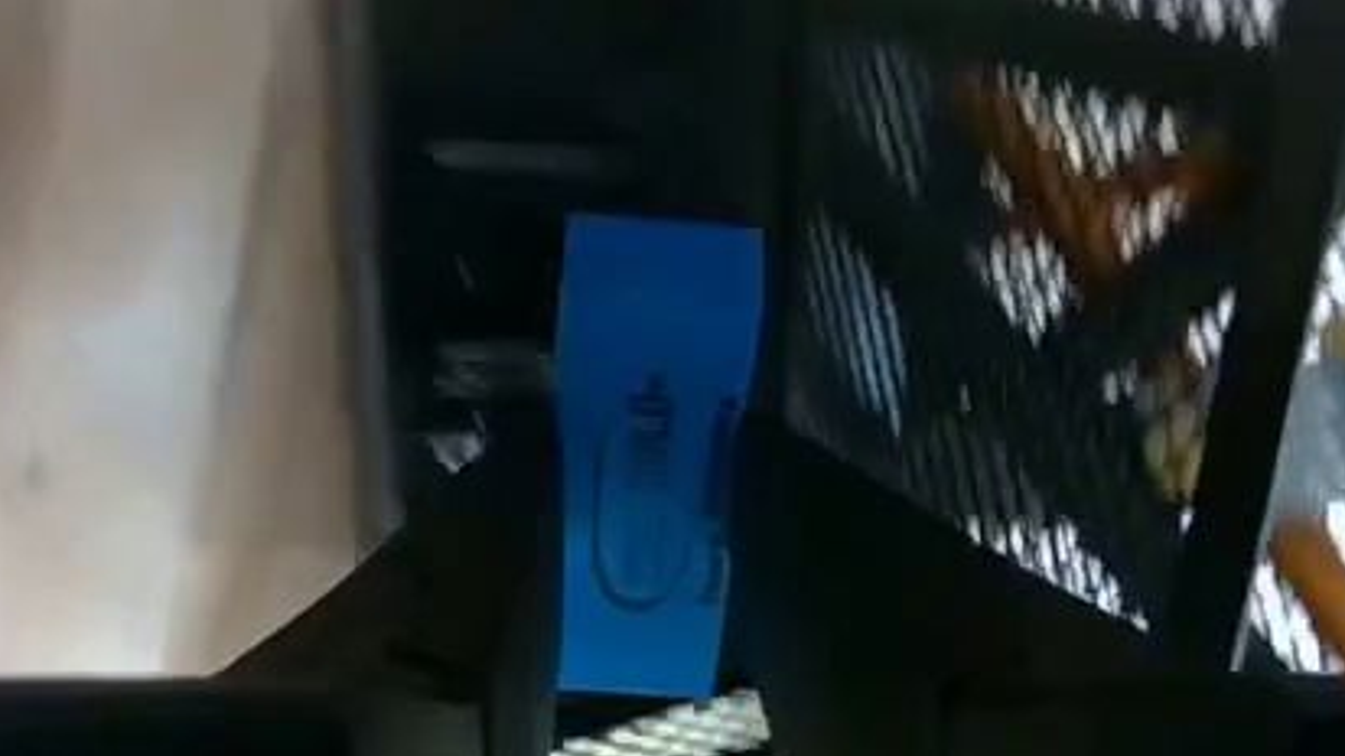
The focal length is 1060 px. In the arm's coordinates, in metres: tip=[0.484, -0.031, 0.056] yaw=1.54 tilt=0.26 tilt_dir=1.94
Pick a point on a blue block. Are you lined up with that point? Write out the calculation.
Blue block: at (659, 457)
Going straight down, the gripper lands at: (655, 450)
Offset right in the picture ≈ -0.002 m
Offset up in the picture ≈ 0.001 m
Picture right, in the arm's axes = (cos(yaw), sin(yaw)) = (cos(1.54), sin(1.54)) = (0.031, 1.000)
Picture up, in the arm's axes = (-sin(yaw), cos(yaw)) = (-1.000, 0.031)
Move = offset right * picture right + offset up * picture up = -0.002 * (0.031, 1.000) + 0.001 * (-1.000, 0.031) = (-0.001, -0.002) m
Target = tip + move = (0.484, -0.031) + (-0.001, -0.002) = (0.483, -0.033) m
Length of the move = sqrt((-0.001)^2 + (-0.002)^2) = 0.002 m
Lined up (within 0.02 m)? 0.002 < 0.02, so yes
